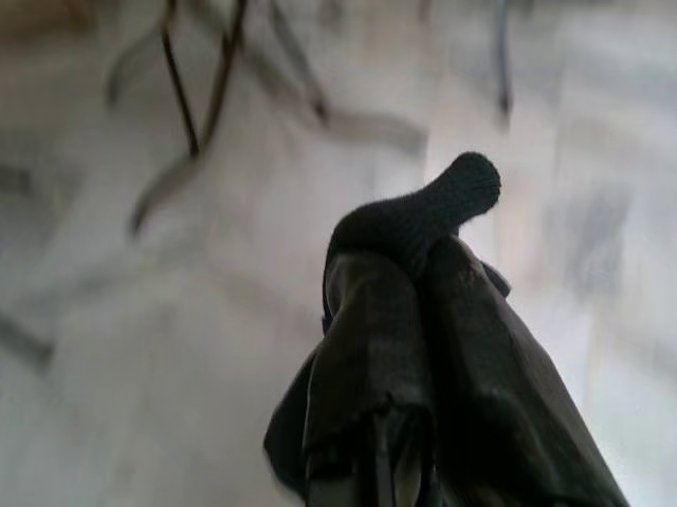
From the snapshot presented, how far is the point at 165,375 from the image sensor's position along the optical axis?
0.76m

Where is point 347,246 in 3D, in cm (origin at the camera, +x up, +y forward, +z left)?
(0.0, 8.3, -0.1)

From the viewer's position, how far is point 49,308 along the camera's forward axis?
2.645 feet

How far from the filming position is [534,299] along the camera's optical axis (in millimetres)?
731

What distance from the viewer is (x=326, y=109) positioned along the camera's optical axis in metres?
0.94

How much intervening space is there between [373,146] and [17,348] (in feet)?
2.59

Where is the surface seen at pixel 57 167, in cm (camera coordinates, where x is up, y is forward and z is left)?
(17.1, 92.7, 62.1)

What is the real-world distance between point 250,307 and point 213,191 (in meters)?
0.26

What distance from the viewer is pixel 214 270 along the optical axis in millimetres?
803

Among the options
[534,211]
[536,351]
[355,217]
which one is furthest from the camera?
[534,211]

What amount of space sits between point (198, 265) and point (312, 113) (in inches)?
16.17

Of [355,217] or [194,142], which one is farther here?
[194,142]

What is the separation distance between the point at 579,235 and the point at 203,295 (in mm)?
700

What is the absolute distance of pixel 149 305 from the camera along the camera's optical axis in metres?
0.79

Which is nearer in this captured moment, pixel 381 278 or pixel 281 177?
pixel 381 278

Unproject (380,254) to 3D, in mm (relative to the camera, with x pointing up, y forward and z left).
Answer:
(-1, 77, -7)

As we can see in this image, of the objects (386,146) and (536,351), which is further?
(386,146)

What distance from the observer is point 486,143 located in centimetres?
87.6

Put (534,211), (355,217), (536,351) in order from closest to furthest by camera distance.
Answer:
1. (536,351)
2. (355,217)
3. (534,211)

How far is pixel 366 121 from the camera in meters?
0.92

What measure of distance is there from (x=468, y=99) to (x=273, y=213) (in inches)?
19.32

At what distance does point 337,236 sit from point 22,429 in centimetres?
95.0

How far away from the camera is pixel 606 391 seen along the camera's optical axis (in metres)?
0.65
